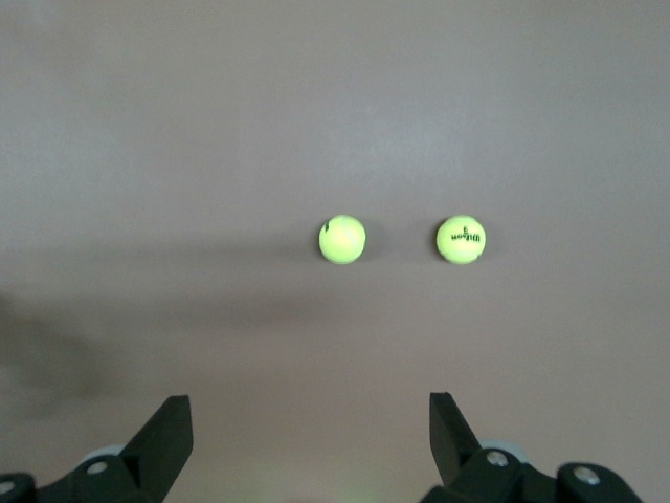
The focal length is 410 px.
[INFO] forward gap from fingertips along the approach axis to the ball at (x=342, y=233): 40.2 cm
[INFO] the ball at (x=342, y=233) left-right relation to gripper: right
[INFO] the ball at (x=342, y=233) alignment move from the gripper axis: right 2.2 cm; up 4.1 cm
